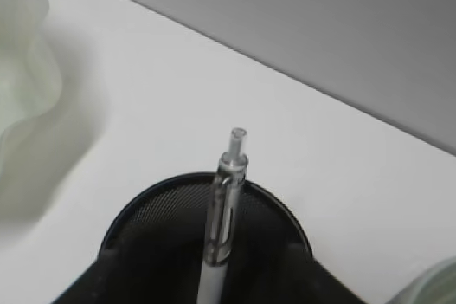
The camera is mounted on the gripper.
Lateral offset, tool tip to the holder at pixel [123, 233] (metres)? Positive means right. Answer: -0.032
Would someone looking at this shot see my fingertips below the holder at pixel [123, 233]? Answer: Yes.
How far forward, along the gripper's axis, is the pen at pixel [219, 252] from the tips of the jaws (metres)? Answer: 0.033
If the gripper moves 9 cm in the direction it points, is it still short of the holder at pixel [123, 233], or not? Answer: No.
